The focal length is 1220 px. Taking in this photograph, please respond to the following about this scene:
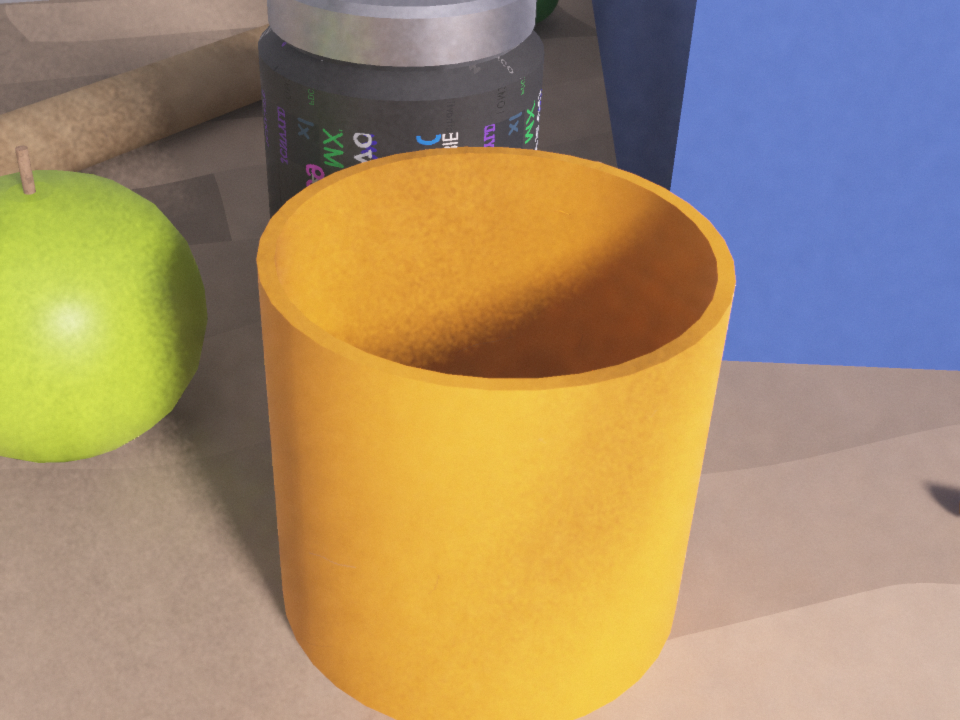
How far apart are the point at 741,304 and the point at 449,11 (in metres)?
0.109

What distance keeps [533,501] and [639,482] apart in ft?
0.064

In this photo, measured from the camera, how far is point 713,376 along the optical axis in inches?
8.20

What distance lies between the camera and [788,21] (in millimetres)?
275

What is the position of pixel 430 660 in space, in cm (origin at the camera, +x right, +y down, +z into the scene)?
(-0.9, 5.3, 21.6)

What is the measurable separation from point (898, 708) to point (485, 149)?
136 mm

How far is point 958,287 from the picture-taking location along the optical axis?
0.314m

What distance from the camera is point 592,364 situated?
26.7 centimetres

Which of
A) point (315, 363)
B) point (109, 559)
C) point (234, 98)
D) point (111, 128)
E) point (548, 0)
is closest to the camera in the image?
point (315, 363)

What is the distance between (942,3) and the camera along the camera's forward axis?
0.893 ft

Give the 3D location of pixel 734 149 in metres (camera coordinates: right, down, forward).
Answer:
(0.061, -0.051, 0.294)

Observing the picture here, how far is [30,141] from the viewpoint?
37.7cm

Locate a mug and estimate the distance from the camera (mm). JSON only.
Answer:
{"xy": [478, 481], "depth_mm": 191}

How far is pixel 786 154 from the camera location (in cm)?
29.4

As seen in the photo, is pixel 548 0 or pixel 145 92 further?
pixel 548 0

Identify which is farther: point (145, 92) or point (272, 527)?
point (145, 92)

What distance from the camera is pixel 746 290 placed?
316 millimetres

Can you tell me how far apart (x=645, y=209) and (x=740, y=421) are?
89mm
